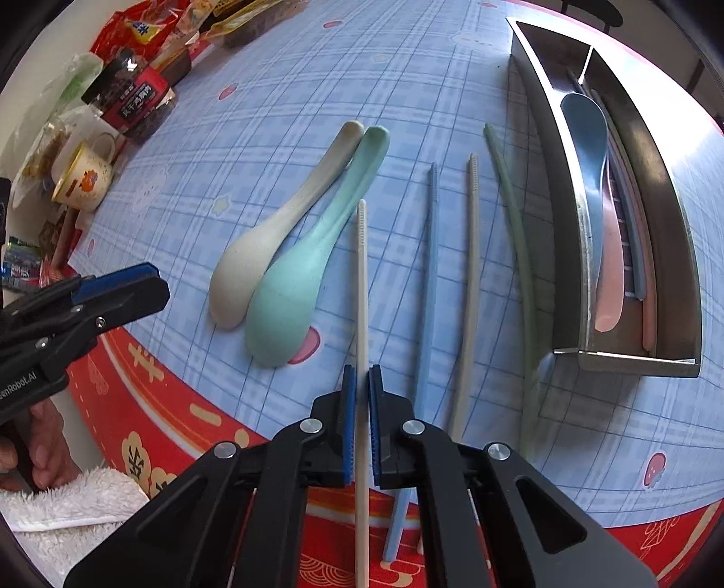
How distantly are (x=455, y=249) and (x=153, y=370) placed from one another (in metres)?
0.22

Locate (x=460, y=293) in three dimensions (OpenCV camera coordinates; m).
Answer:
(0.048, -0.004, 0.129)

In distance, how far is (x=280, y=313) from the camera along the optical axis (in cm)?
13.1

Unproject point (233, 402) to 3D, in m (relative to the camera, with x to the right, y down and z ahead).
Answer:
(-0.075, 0.060, 0.145)

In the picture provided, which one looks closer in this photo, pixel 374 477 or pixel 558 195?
pixel 374 477

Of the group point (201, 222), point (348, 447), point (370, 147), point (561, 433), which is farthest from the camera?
point (201, 222)

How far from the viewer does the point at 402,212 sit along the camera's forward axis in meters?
0.14

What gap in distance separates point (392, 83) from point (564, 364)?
0.22 meters

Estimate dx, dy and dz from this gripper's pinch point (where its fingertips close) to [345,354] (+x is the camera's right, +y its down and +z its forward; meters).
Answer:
(-0.009, -0.010, 0.007)

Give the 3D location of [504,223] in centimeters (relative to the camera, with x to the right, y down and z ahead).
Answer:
(7.6, -4.1, 13.0)

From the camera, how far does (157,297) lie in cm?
10.9

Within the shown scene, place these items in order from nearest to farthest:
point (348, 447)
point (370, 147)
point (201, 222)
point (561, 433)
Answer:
point (348, 447)
point (561, 433)
point (370, 147)
point (201, 222)

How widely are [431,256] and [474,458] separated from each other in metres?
0.09

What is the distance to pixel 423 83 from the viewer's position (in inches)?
6.34

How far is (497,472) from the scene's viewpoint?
0.187 ft

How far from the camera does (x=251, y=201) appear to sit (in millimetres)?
170

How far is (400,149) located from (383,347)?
0.388ft

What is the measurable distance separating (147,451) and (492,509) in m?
0.24

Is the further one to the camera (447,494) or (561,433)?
(561,433)

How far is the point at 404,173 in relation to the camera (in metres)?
0.15

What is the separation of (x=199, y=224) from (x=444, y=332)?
0.601 ft

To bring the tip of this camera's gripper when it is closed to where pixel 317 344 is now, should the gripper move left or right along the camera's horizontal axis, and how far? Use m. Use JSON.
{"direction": "left", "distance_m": 0.023}

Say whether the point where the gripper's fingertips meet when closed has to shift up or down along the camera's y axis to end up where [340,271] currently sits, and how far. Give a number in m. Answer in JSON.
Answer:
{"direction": "up", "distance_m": 0.052}

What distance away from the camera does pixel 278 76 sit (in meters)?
0.20

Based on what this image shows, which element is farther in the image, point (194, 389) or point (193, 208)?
point (193, 208)

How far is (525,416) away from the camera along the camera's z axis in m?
0.11

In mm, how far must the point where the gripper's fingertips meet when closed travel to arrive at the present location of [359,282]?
47
